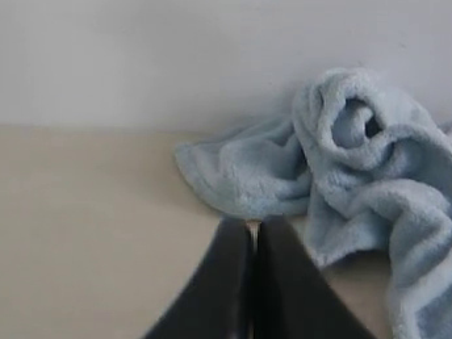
- How far should the hand move laterally to line up with the towel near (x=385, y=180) (inches)? Use a full sentence.
- The off-center distance of the towel from the gripper centerline is 4.2 in right.
- Estimate depth: the towel. (Unit: inches) Use a full sentence.
- From the viewpoint of this photo, the towel is 20.7 in away.
